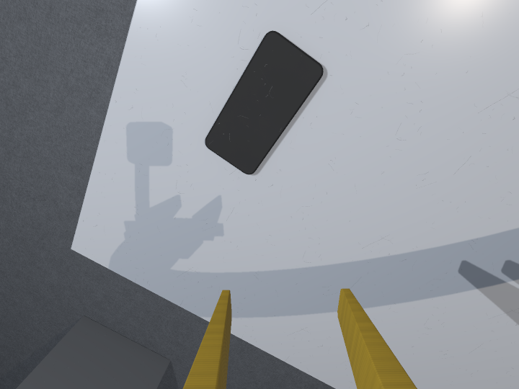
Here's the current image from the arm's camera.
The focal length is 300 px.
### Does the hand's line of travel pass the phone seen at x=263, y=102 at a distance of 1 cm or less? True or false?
false

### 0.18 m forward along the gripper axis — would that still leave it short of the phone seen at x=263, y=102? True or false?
true

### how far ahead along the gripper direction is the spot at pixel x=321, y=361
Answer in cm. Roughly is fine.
approximately 23 cm

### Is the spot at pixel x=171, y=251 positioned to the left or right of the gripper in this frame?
left

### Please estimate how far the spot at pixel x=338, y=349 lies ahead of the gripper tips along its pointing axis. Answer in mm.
approximately 224 mm

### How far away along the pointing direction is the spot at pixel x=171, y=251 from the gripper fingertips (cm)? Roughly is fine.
approximately 28 cm

